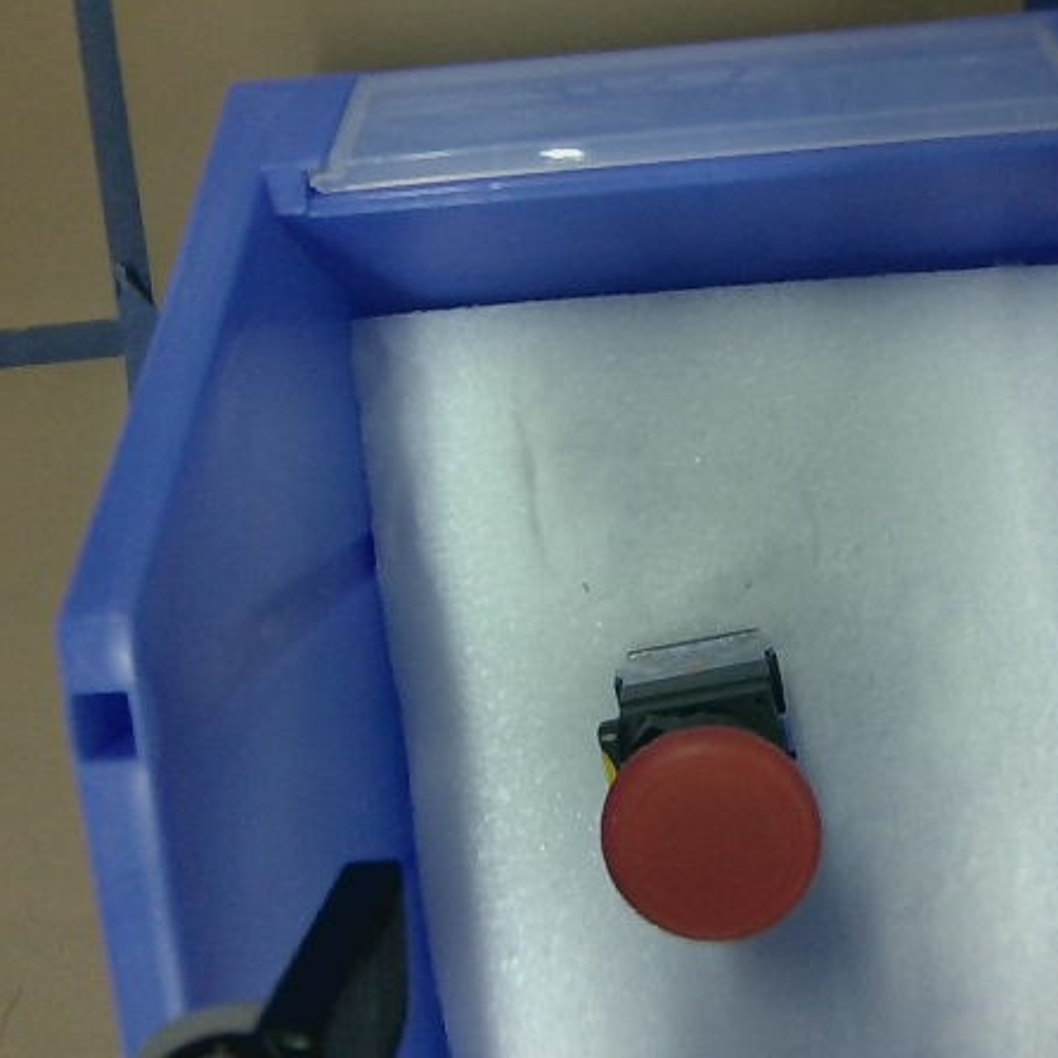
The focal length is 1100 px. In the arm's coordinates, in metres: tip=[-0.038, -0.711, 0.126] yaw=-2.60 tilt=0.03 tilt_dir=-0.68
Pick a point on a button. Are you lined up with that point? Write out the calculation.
Button: at (711, 829)
Spot straight below the gripper: (721, 815)
Error right in the image ~ -0.002 m
Error up in the image ~ -0.003 m
Image right, in the arm's axes = (cos(yaw), sin(yaw)) = (cos(-2.60), sin(-2.60)) = (-0.857, -0.516)
Image up, in the arm's axes = (-sin(yaw), cos(yaw)) = (0.516, -0.857)
Move = error right * image right + error up * image up = -0.002 * (-0.857, -0.516) + (-0.003) * (0.516, -0.857) = (0.000, 0.004) m
Goal = tip + move = (-0.038, -0.711) + (0.000, 0.004) = (-0.038, -0.707) m
Length of the move = sqrt(0.000**2 + 0.004**2) = 0.004 m
Lined up (within 0.02 m)? 0.004 < 0.02, so yes
